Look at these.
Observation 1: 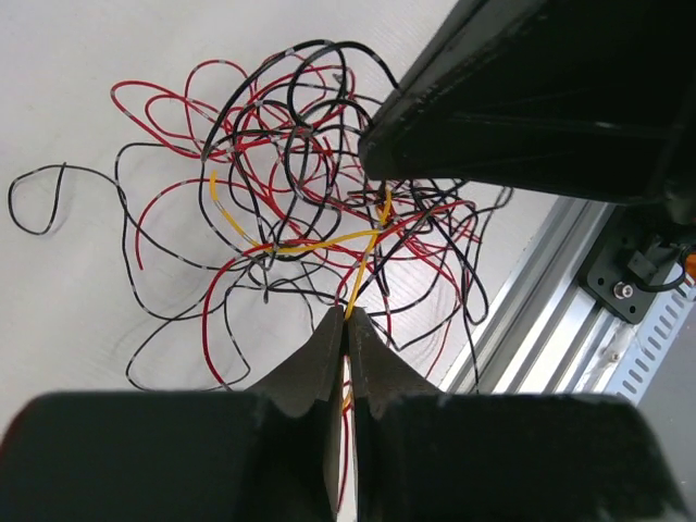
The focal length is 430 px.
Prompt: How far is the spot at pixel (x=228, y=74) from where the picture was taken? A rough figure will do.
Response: 27 cm.

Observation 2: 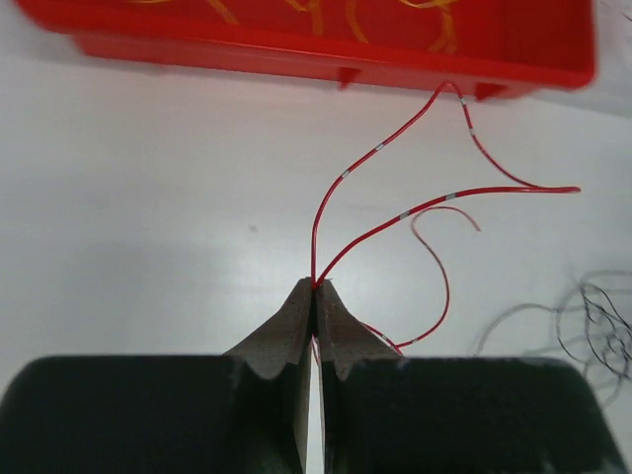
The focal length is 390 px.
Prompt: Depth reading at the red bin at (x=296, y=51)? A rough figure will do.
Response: 25 cm.

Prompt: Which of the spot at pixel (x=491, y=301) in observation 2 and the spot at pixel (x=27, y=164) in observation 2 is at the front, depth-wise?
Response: The spot at pixel (x=27, y=164) in observation 2.

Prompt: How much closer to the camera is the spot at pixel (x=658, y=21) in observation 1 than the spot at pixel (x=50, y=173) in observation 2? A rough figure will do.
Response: 20 cm.

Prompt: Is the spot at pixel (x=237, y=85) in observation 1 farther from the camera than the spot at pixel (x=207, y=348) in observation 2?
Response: No.

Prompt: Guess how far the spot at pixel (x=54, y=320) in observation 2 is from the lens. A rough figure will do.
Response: 28 cm.

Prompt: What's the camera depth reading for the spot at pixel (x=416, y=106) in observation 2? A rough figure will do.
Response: 36 cm.

